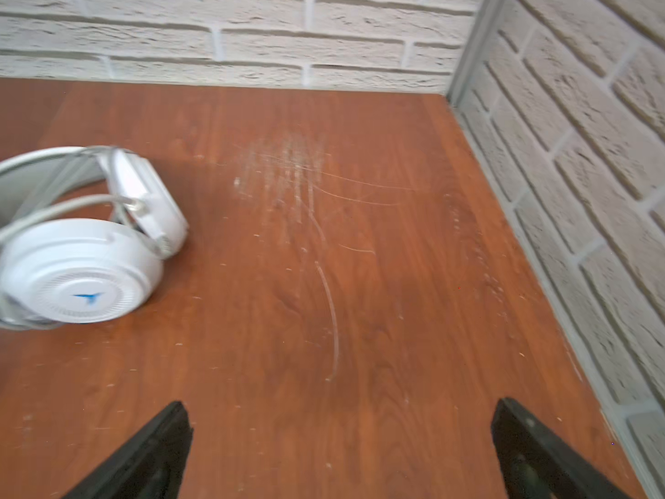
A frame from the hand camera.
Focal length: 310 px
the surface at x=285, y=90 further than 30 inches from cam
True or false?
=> False
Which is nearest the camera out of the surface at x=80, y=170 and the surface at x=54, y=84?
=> surface at x=80, y=170
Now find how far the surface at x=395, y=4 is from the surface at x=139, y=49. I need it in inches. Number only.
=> 15.8
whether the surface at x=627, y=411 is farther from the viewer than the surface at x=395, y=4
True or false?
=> False
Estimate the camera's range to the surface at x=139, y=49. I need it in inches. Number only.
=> 18.8
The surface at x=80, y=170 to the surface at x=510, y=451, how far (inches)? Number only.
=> 17.2
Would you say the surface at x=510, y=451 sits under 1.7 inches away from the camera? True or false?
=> False
